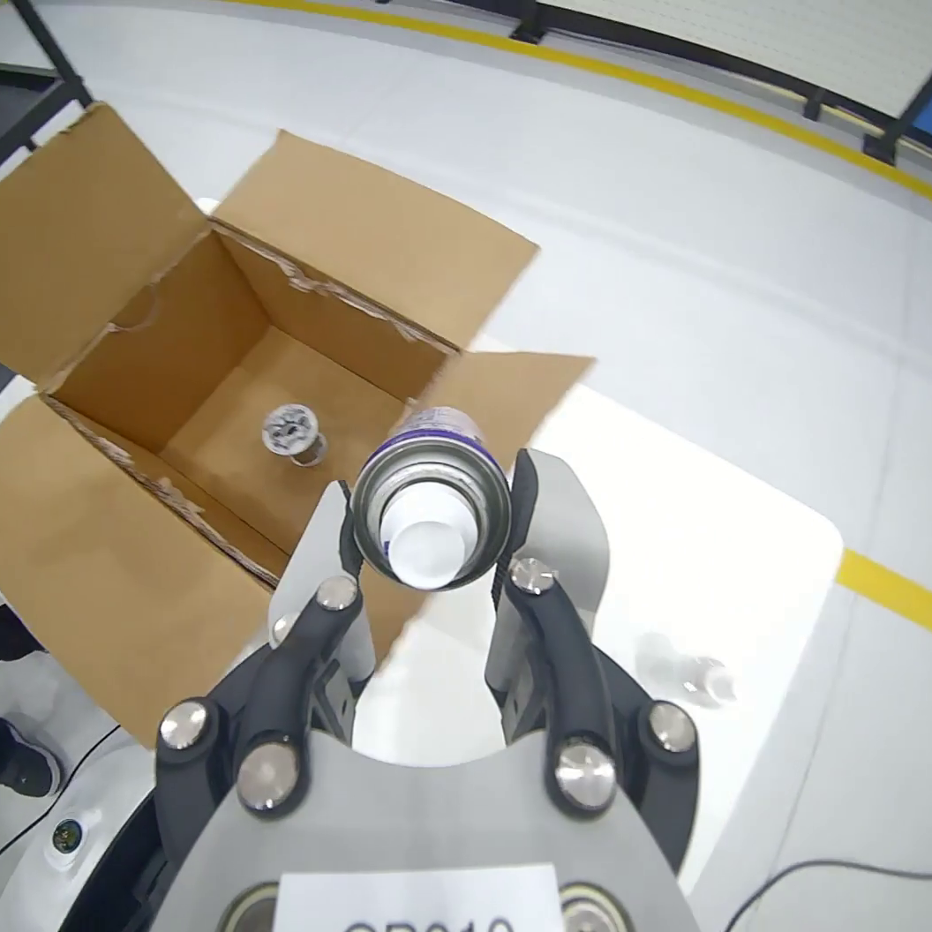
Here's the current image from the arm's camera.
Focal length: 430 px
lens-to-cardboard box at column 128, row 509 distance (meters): 0.313
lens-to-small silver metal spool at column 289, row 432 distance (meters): 0.442
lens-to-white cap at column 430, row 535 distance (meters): 0.087
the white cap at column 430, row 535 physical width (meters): 0.020
